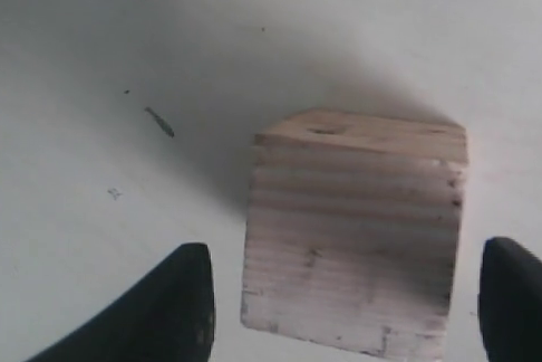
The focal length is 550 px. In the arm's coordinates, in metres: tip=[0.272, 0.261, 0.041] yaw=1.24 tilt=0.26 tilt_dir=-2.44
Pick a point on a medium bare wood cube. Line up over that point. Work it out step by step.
Medium bare wood cube: pixel (352, 239)
Spot straight below the gripper: (353, 264)
Error right in the image ~ -0.001 m
Error up in the image ~ 0.006 m
Image right, in the arm's axes = (cos(yaw), sin(yaw)) = (cos(1.24), sin(1.24)) = (0.325, 0.946)
Image up, in the arm's axes = (-sin(yaw), cos(yaw)) = (-0.946, 0.325)
Move = error right * image right + error up * image up = -0.001 * (0.325, 0.946) + 0.006 * (-0.946, 0.325) = (-0.006, 0.001) m
Goal = tip + move = (0.272, 0.261) + (-0.006, 0.001) = (0.266, 0.262) m
Distance to move = sqrt((-0.006)**2 + 0.001**2) = 0.006 m
Lined up before the move (within 0.02 m)? 0.006 < 0.02, so yes
